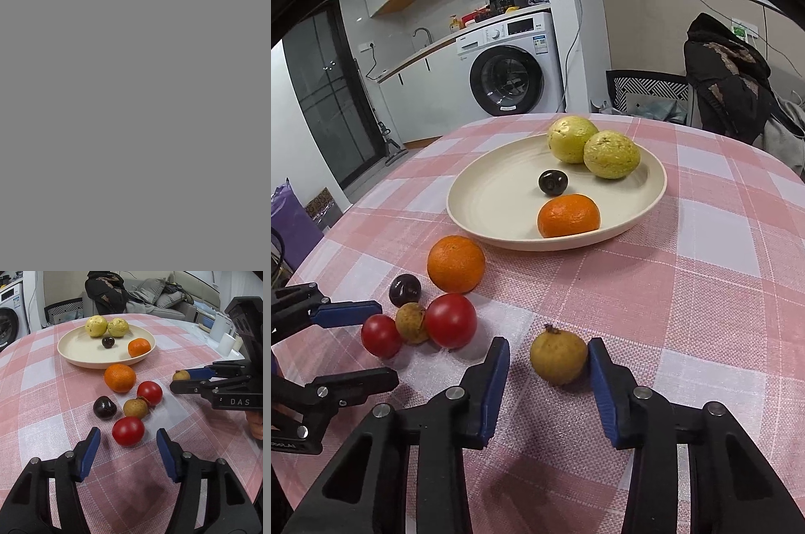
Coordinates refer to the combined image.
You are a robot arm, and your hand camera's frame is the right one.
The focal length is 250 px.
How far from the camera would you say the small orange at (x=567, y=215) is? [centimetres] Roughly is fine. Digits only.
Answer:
15
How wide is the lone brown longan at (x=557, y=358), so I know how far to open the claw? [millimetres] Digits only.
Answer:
27
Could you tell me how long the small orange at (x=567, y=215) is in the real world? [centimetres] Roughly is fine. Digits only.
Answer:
4
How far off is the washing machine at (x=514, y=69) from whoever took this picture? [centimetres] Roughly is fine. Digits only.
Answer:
115
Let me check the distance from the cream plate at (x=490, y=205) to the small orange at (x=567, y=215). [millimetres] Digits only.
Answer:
106
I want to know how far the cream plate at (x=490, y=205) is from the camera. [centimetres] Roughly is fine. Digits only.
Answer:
23
